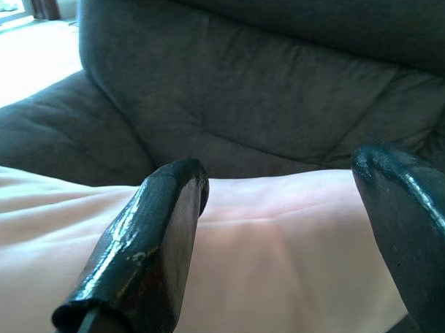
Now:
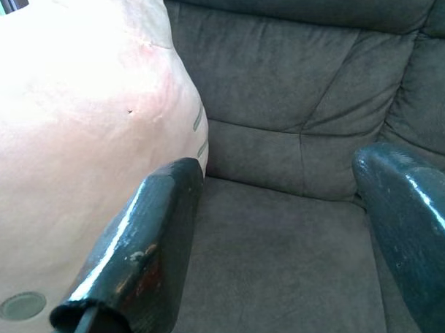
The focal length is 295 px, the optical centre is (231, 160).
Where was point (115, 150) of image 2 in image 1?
hidden
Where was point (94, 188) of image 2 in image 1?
hidden
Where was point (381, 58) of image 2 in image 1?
[418, 98]
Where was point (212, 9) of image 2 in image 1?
[243, 25]
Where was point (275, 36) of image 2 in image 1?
[307, 62]
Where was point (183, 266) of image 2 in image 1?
on the gripper
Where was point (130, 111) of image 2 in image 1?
moved
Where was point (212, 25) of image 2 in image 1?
[241, 42]
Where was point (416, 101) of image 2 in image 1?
out of view
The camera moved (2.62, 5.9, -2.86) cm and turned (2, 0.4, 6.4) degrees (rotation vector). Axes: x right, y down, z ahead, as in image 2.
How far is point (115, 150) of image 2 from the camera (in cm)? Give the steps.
Match in image 1: hidden, so can't triangulate
Depth ≈ 25.7 cm
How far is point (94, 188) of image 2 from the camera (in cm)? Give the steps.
Match in image 1: hidden, so can't triangulate
Depth ≈ 24.4 cm
